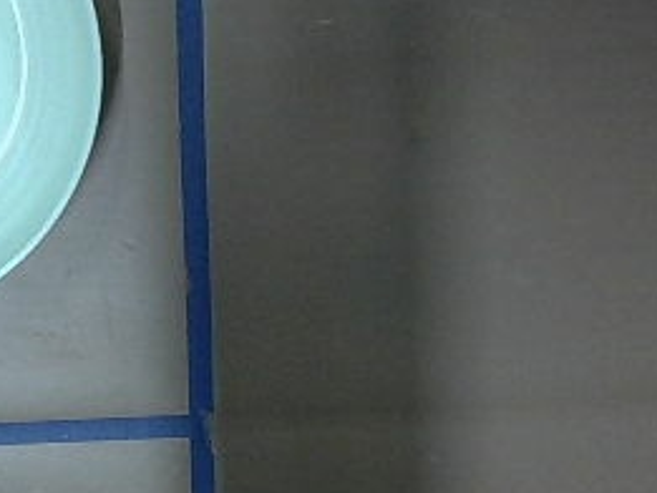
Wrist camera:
The point at 587,423 — depth?
[A] 15.1 cm
[B] 28.0 cm
[C] 8.1 cm
[D] 52.1 cm
[D]
What's the range from the camera to the point at 542,428?
[A] 110.8 cm
[B] 51.8 cm
[B]
What's the camera depth reading for the point at 210,408?
[A] 29.6 cm
[B] 49.4 cm
[B]
Give me the direct distance from the point at 144,127 to the point at 542,428.
[A] 21.5 cm
[B] 14.1 cm
[A]
